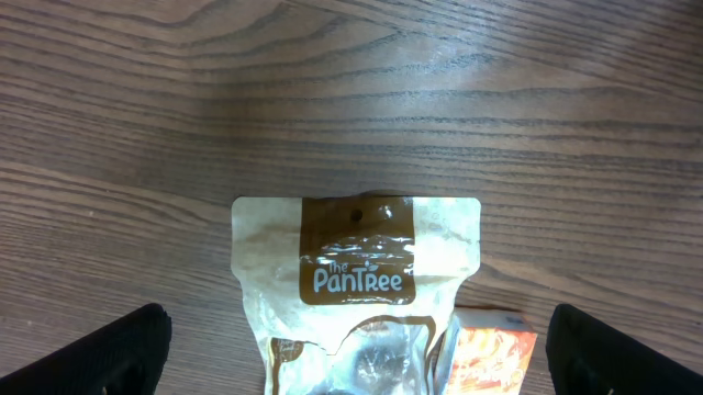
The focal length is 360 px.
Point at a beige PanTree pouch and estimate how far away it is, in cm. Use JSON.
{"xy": [353, 264], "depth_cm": 21.2}
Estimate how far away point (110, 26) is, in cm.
19.3
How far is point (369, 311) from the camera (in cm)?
21.4
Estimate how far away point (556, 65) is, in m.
0.200
